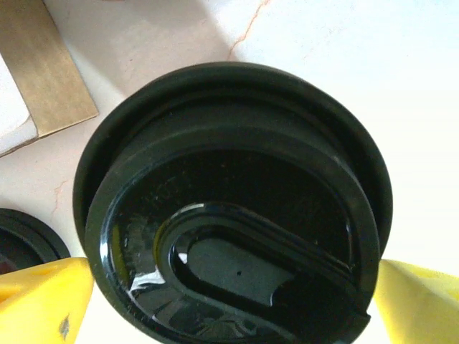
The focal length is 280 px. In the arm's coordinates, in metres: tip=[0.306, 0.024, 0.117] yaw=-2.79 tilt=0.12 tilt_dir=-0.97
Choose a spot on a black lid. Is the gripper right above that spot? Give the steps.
Black lid: at (233, 196)
Going straight down, the gripper lands at: (232, 272)
Gap right in the picture ≈ 0.000 m
Gap up in the picture ≈ 0.037 m
Picture right, in the arm's axes = (cos(yaw), sin(yaw)) = (cos(-2.79), sin(-2.79)) = (-0.939, -0.344)
Picture up, in the arm's axes = (-sin(yaw), cos(yaw)) = (0.344, -0.939)
Move = gap right · picture right + gap up · picture up = 0.000 · (-0.939, -0.344) + 0.037 · (0.344, -0.939) = (0.013, -0.035) m
Goal = tip + move = (0.306, 0.024) + (0.013, -0.035) = (0.319, -0.011) m
Length of the move = √(0.013² + (-0.035)²) = 0.037 m
Lined up (within 0.02 m)? 0.037 ≥ 0.02, so no
